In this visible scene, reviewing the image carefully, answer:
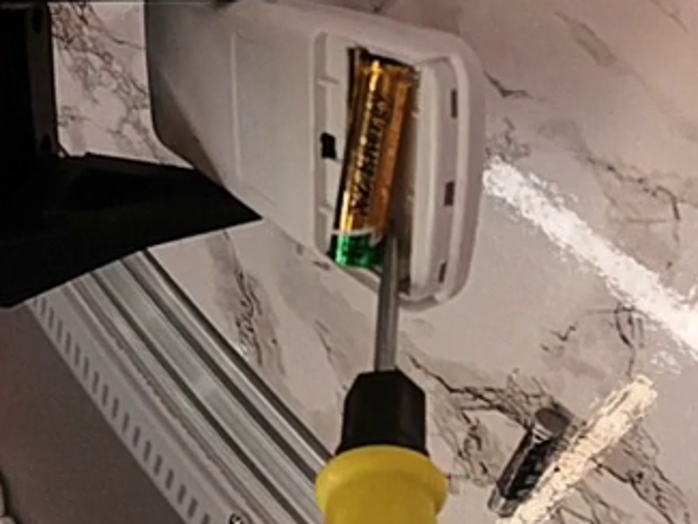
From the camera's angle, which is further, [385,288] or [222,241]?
[222,241]

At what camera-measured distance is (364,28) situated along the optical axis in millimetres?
134

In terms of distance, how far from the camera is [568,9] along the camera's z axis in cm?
18.5

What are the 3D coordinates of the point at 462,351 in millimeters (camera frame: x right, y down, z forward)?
(37, 29, 236)

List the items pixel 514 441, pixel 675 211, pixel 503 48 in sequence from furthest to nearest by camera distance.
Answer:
1. pixel 514 441
2. pixel 503 48
3. pixel 675 211

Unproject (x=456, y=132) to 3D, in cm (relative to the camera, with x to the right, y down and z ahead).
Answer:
(1.9, -2.2, 12.6)

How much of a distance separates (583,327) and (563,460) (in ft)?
0.149

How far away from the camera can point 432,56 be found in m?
0.121

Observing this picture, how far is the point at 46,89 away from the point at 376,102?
5.01 inches

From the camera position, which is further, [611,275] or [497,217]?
[497,217]

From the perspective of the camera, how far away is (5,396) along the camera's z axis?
1.768 ft

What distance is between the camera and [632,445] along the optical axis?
204mm

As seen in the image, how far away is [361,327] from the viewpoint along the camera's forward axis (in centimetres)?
26.4

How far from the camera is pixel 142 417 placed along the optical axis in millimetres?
385

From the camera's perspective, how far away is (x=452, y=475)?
252mm

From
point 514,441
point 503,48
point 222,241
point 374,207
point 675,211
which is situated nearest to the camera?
point 374,207

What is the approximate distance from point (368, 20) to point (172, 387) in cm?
26.4

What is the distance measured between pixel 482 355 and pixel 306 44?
0.126 meters

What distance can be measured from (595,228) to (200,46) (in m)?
0.116

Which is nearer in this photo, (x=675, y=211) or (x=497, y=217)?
(x=675, y=211)

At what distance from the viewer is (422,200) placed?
133mm

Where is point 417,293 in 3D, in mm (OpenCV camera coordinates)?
(13, 6, 143)

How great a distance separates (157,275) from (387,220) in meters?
0.225
